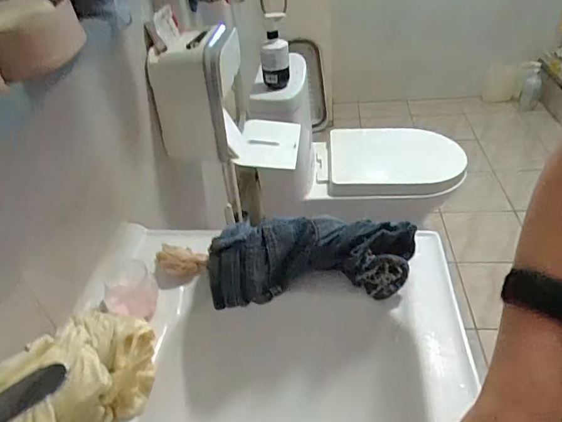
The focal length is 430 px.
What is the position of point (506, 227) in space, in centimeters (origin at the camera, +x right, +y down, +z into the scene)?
(88.2, 6.3, 167.9)

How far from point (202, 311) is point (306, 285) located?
145 millimetres

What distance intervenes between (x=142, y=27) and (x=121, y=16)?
0.339 metres

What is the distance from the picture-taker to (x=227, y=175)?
3.846ft

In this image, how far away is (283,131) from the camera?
0.950 metres

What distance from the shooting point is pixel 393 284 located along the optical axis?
0.544 meters

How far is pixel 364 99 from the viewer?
8.943ft

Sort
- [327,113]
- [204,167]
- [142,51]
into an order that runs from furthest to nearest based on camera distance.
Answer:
1. [327,113]
2. [204,167]
3. [142,51]

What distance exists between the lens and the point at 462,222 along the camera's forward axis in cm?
167.8

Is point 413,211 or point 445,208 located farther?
point 445,208

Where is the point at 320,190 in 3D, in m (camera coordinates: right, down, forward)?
(0.123, -0.064, 1.351)

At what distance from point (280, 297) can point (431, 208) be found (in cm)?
97.6

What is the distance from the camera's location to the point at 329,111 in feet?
8.256

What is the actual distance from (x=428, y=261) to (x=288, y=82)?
0.788 metres

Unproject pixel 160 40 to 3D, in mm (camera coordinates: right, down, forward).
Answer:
(-210, -297, 747)

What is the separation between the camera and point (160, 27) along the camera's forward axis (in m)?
0.749

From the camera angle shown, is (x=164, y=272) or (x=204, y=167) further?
(x=204, y=167)

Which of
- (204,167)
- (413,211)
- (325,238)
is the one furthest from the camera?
(413,211)

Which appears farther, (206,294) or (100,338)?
(206,294)

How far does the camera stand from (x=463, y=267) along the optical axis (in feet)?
5.100

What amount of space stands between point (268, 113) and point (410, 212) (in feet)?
1.856

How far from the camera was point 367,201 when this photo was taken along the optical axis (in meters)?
1.358

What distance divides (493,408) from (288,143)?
2.383ft
